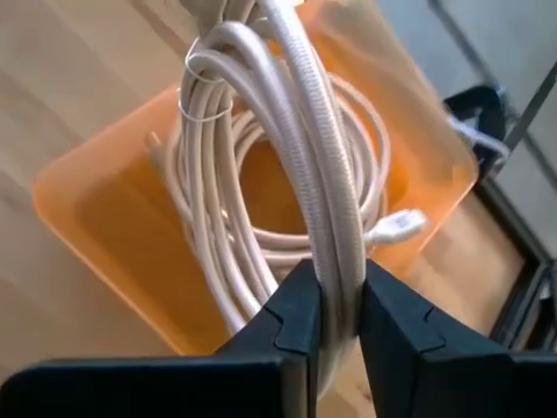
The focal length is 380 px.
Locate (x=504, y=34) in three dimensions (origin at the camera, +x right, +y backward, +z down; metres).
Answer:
(1.159, -1.834, -0.898)

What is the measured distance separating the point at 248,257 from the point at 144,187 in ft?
0.456

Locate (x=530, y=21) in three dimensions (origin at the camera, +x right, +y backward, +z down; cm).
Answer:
(137.7, -193.5, -102.4)

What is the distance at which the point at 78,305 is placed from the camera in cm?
24.2

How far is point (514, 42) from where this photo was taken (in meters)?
1.863

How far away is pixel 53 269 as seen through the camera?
0.784 feet

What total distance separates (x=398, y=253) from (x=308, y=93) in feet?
0.765

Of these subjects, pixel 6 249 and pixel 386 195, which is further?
pixel 386 195

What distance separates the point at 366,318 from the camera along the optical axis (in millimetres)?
84

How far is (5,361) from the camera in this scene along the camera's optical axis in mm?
226

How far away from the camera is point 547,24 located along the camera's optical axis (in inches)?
78.35

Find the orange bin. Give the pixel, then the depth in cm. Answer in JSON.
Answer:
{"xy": [101, 221], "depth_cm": 25.0}

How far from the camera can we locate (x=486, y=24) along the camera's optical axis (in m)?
1.785

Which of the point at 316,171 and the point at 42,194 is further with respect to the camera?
the point at 42,194

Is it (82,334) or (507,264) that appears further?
(507,264)

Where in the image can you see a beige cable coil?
(274, 221)

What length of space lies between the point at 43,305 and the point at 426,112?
30.8 centimetres

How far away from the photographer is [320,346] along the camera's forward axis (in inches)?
3.56

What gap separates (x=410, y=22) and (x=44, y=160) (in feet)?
5.590
